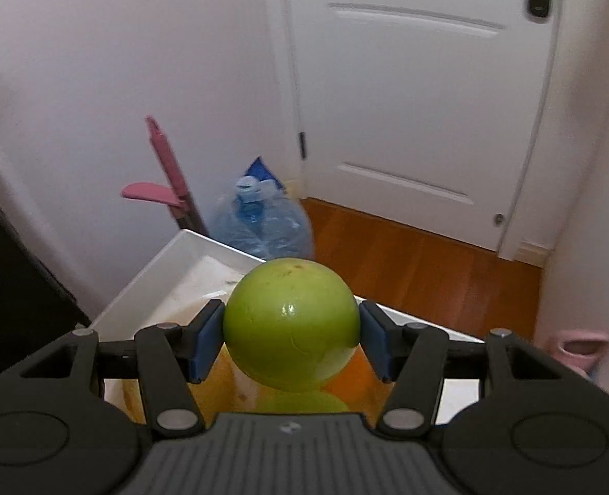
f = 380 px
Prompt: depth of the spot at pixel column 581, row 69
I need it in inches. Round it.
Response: 27 in

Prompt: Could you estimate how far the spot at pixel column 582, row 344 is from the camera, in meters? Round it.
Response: 0.52 m

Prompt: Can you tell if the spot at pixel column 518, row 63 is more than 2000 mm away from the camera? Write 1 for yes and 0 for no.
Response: 0

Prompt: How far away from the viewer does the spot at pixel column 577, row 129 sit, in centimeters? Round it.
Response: 81 cm

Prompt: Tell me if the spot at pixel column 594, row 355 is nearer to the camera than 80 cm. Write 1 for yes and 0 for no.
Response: 1

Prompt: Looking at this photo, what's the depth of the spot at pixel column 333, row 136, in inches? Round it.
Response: 49 in

